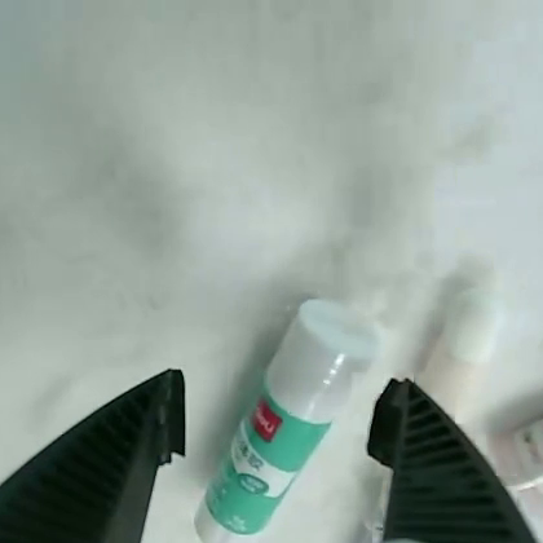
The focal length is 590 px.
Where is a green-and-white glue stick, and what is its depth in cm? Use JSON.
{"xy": [291, 414], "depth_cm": 14.6}
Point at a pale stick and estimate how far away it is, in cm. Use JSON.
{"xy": [466, 330], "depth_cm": 15.0}
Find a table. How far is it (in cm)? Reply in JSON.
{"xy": [53, 194], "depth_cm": 14.3}
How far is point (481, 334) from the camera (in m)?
0.15
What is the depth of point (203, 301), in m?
0.15
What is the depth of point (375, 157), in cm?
12.8
